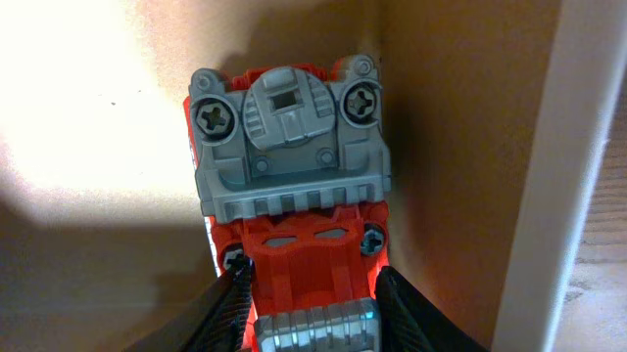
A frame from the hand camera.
- Of point x=64, y=43 and point x=237, y=170, which has the smaller depth?
- point x=237, y=170
- Can you tell how far point x=369, y=213 is from the camera? No need to be exact.
- 4 inches
- Which has the larger distance to the camera, point x=298, y=214 or point x=77, y=39?
- point x=77, y=39
- Could you estimate how far point x=34, y=163 is from the camera? No need to be exact.
- 5 inches
- What depth would a depth sensor at the camera report for point x=96, y=309? No need to be exact.
- 6 inches
- Not the pixel distance, the real one: how far is point x=96, y=309 from point x=77, y=39? No need to be exact.
- 5 inches
